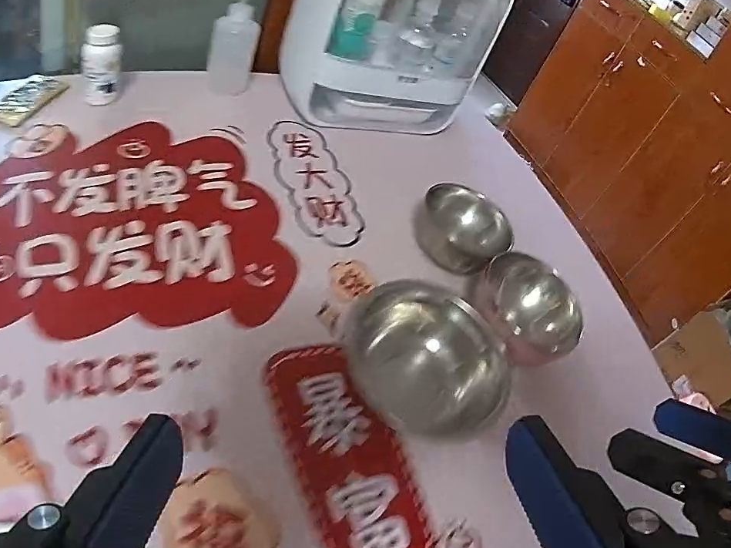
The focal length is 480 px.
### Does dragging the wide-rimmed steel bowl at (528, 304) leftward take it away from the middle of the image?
no

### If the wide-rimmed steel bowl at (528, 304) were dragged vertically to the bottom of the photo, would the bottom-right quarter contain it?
yes

